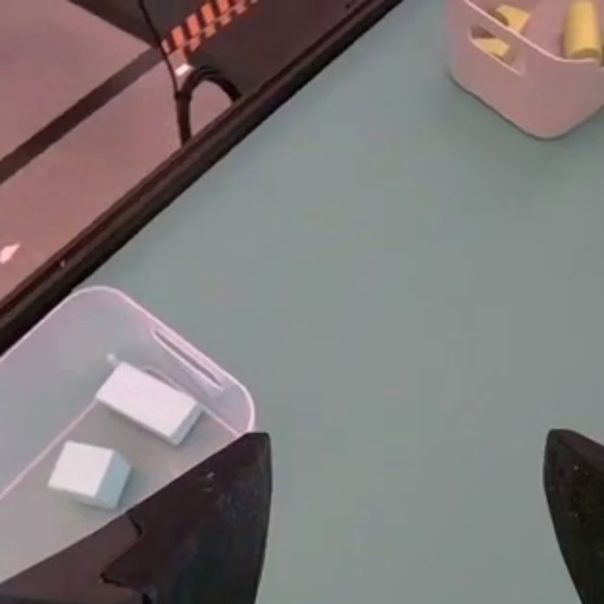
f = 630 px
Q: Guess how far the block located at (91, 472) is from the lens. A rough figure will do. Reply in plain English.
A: 14 in from the camera.
